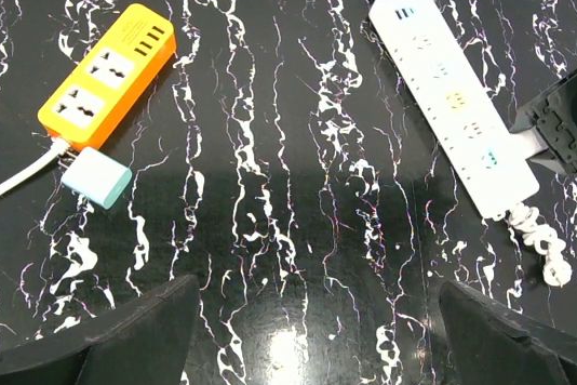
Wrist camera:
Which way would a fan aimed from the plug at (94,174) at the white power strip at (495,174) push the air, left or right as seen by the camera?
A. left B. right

B

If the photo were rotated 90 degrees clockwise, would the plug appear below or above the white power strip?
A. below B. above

B

